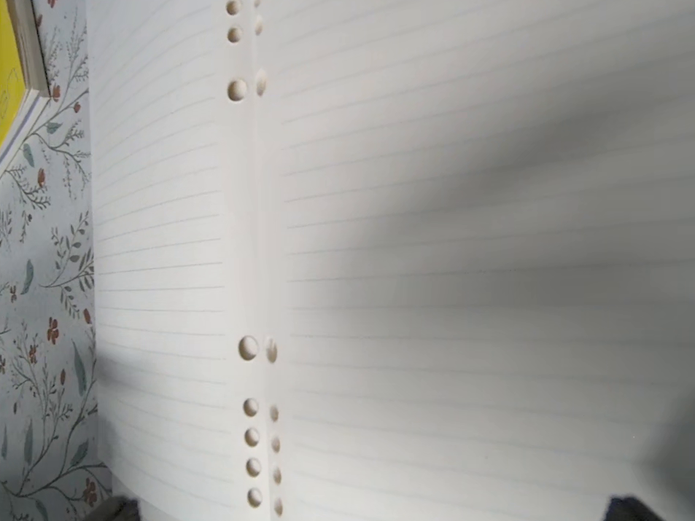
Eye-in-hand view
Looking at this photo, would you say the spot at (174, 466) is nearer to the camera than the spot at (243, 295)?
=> No
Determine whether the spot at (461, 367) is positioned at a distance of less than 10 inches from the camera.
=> Yes
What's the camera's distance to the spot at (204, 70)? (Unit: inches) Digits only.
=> 7.8
